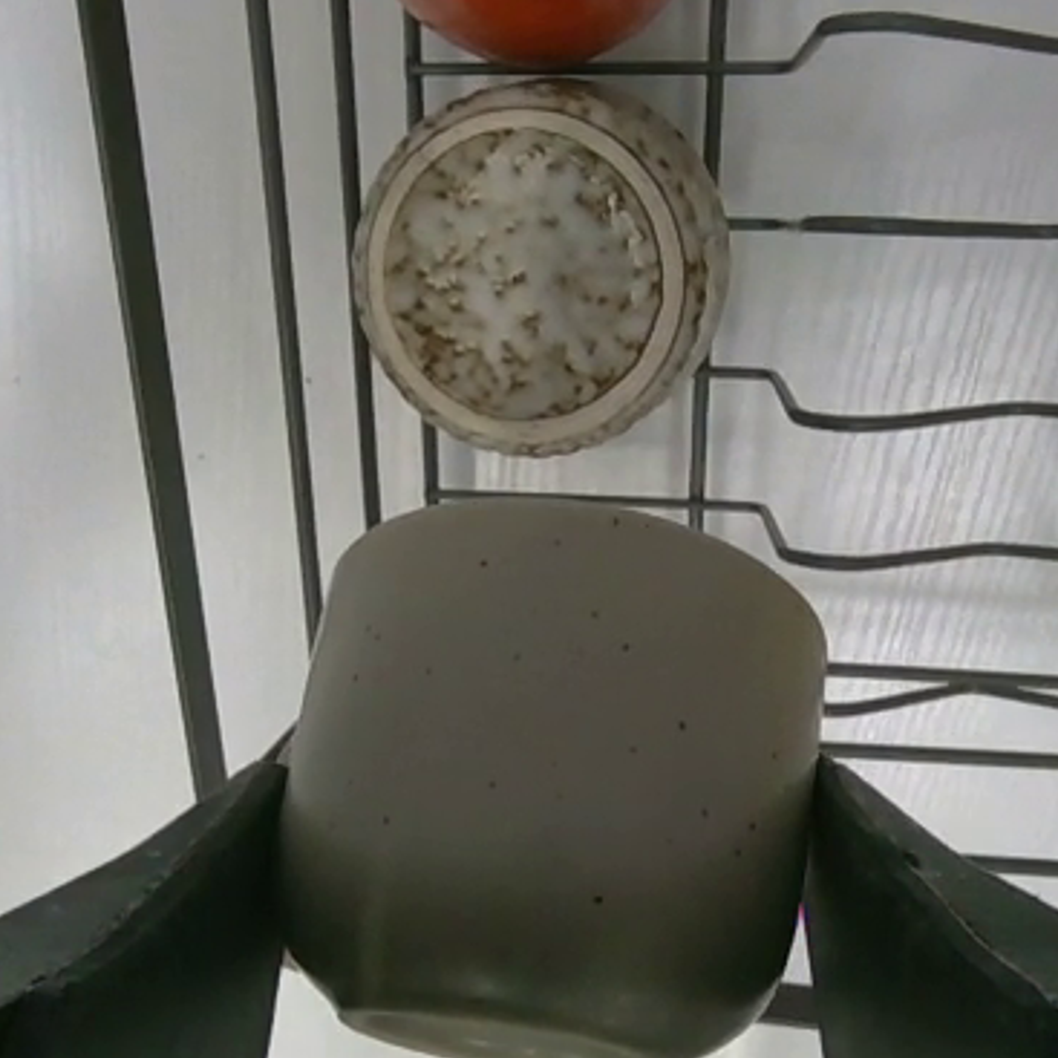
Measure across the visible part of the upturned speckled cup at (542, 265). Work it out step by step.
Physical size ~ 6.5 cm
Endpoints: (477, 92), (608, 440)
Size in the image = sqrt((608 - 477)**2 + (440 - 92)**2) = 372 px
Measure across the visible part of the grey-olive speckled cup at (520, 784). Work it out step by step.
Physical size ~ 5.7 cm
Endpoints: (290, 759), (808, 817)
Size in the image = sqrt((808 - 290)**2 + (817 - 759)**2) = 521 px
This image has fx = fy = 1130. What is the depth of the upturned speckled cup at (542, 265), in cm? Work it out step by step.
Depth = focal length * physical size / size in the image = 1130 * 6.5 / 372 = 19.7 cm
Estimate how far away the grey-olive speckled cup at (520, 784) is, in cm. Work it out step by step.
Depth = focal length * physical size / size in the image = 1130 * 5.7 / 521 = 12.4 cm
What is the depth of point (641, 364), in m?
0.206
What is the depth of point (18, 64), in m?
0.256
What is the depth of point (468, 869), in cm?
10.8
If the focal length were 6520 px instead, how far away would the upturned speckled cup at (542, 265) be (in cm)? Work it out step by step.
Depth = focal length * physical size / size in the image = 6520 * 6.5 / 372 = 113.9 cm
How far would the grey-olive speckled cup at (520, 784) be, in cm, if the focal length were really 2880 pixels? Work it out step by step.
Depth = focal length * physical size / size in the image = 2880 * 5.7 / 521 = 31.5 cm
